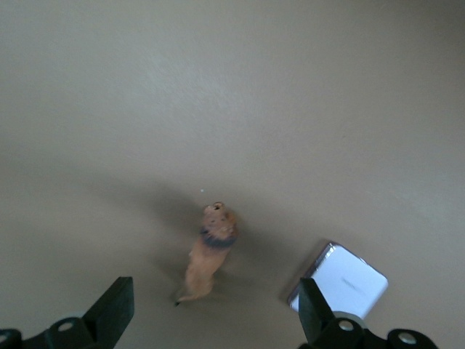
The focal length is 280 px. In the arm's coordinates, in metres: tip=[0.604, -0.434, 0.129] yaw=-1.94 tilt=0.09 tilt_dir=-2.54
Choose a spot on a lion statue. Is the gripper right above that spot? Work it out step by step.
Lion statue: pixel (211, 251)
Where the gripper would land: (215, 234)
Gap right in the picture ~ -0.004 m
Gap up in the picture ~ -0.017 m
Picture right, in the arm's axes = (cos(yaw), sin(yaw)) = (cos(-1.94), sin(-1.94)) = (-0.361, -0.933)
Picture up, in the arm's axes = (-sin(yaw), cos(yaw)) = (0.933, -0.361)
Move = gap right * picture right + gap up * picture up = -0.004 * (-0.361, -0.933) + (-0.017) * (0.933, -0.361) = (-0.014, 0.010) m
Goal = tip + move = (0.604, -0.434) + (-0.014, 0.010) = (0.590, -0.424) m
Distance to move = sqrt((-0.014)**2 + 0.010**2) = 0.017 m
Lined up (within 0.02 m)? 0.017 < 0.02, so yes
